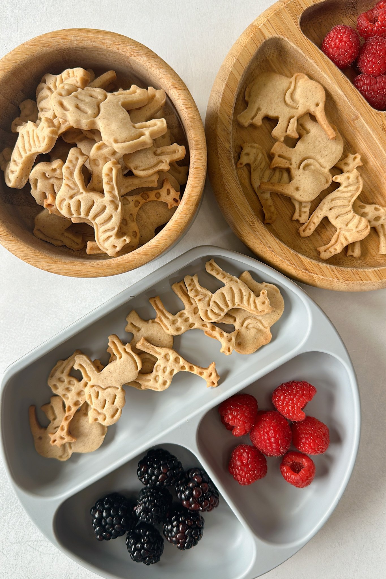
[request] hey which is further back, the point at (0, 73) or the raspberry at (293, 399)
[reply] raspberry at (293, 399)
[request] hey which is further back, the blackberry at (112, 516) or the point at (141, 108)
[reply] blackberry at (112, 516)
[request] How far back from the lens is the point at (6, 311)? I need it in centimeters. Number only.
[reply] 27.6
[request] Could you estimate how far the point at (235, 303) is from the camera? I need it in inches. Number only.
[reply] 9.8
